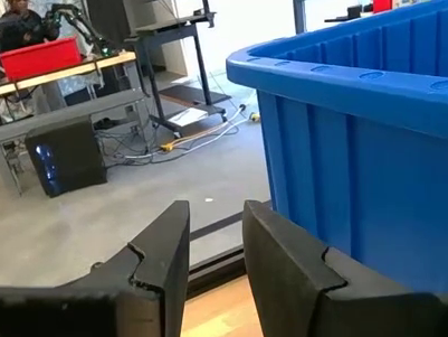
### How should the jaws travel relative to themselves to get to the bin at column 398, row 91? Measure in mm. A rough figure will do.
63 millimeters right / 34 millimeters up / 26 millimeters forward.

